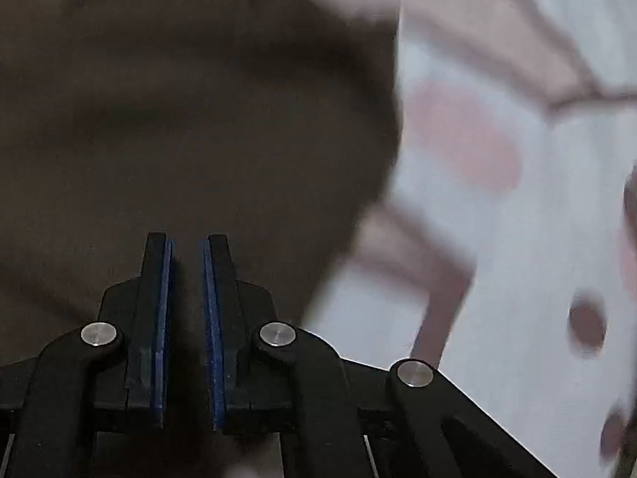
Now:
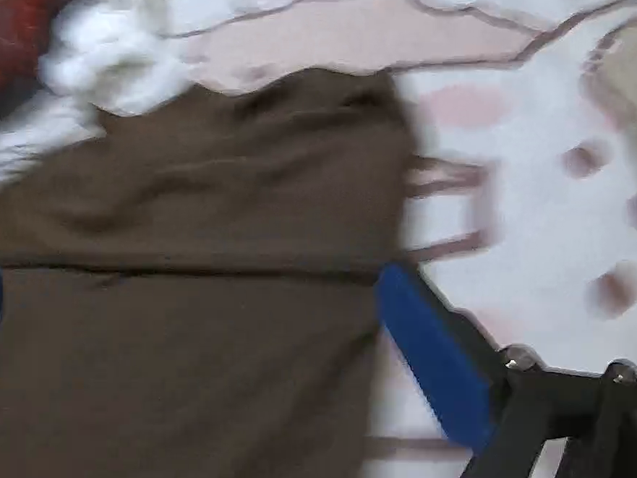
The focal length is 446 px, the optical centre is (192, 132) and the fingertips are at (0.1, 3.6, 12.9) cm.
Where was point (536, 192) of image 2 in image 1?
[511, 347]
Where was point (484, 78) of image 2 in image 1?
[502, 107]
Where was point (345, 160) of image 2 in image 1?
[251, 137]
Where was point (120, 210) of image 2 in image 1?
out of view
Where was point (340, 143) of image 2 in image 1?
[253, 102]
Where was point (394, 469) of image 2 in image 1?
out of view
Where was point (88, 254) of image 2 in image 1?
out of view
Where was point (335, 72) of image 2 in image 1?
out of view
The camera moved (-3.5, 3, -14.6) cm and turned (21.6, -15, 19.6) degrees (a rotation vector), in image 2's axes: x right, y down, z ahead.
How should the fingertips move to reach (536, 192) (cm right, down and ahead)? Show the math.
Same point in image 1: (511, 347)
Lens distortion: too large to triangulate
Depth by eye ≈ 19.5 cm
Right of the camera ≈ 19.4 cm
Down from the camera ≈ 3.4 cm
From the fingertips = (right, down, depth) - fingertips = (19.4, 3.4, 19.5) - (0.1, 3.6, 12.9) = (19.3, -0.2, 6.6) cm
If I closed now, would that point be between the fingertips? no
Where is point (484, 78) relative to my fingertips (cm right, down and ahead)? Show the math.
Same point in image 1: (502, 107)
Lens distortion: large, but it has little effect on this depth
Without the rotation = (502, 107) rotated by (-21.6, 15, -19.6) degrees = (715, 135)
Shift in x = 715 - 484 = 231 px
Pixels from centre = 715 - 192 = 523 px
Depth = (focal length × move right - pixels from centre × move ahead) / shift = (446 × (-3.5) - 523 × (-14.6)) / 231 = (-1561 - (-7635.8)) / 231 = 6074.8 / 231 = 26.3 cm
Right of the camera ≈ 20.4 cm
Down from the camera ≈ -3.8 cm
From the fingertips = (right, down, depth) - fingertips = (20.4, -3.8, 26.3) - (0.1, 3.6, 12.9) = (20.3, -7.4, 13.4) cm
If I closed now, would that point be between the fingertips? no
